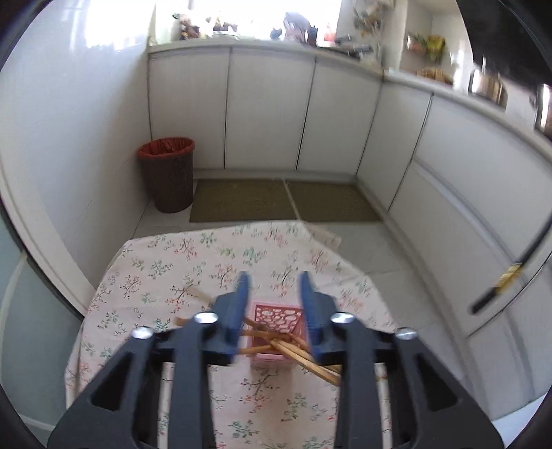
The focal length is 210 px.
| pixel (404, 248) depth estimate | 35.7 in |
| camera range to pixel (230, 285) | 15.4 in |
| farther from viewpoint pixel (336, 197) vs pixel (320, 349) | Pixel (336, 197) |
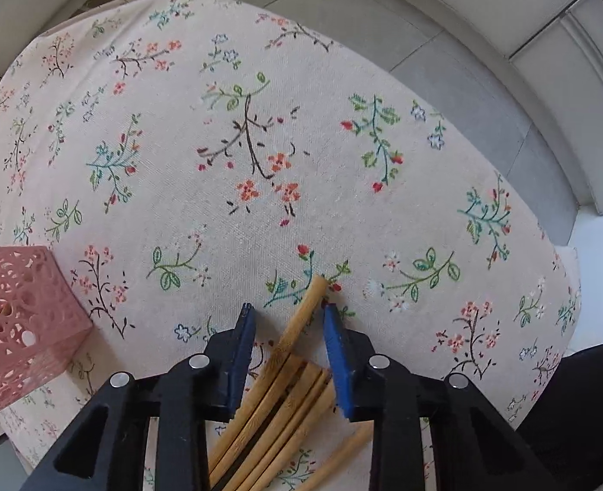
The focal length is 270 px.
| pixel (405, 278) depth estimate | 5.0 in |
| camera range to pixel (366, 349) | 3.5 in |
| farther from viewpoint pixel (443, 89) vs pixel (492, 250) | Pixel (443, 89) |
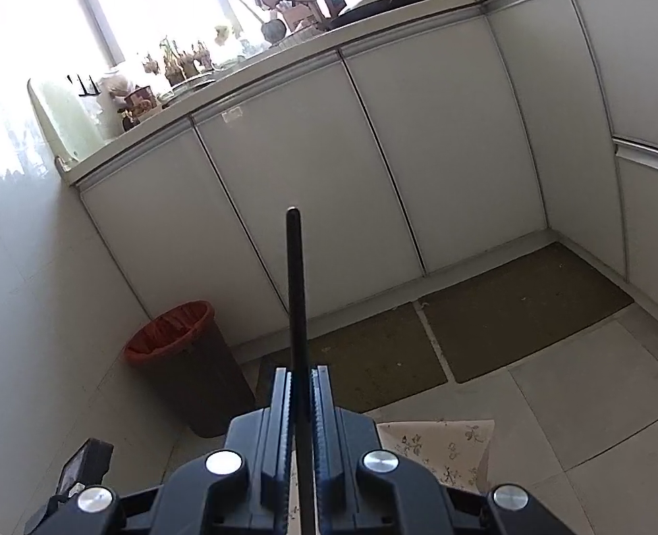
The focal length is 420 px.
| pixel (262, 151) depth estimate | 39.7 in |
| camera range to pixel (162, 335) | 42.7 in |
| farther from viewpoint pixel (173, 439) vs pixel (578, 100) | Pixel (173, 439) |
